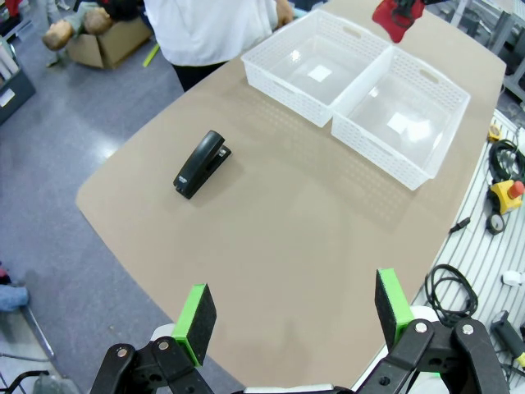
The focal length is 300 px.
Query: What length does the black stapler at (210,153) have? [cm] No need to be exact. Answer in JSON.
Result: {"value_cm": 12}
Query: Let me know the depth of the black stapler at (210,153). [cm] No need to be exact. Answer in JSON.
Result: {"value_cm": 49}
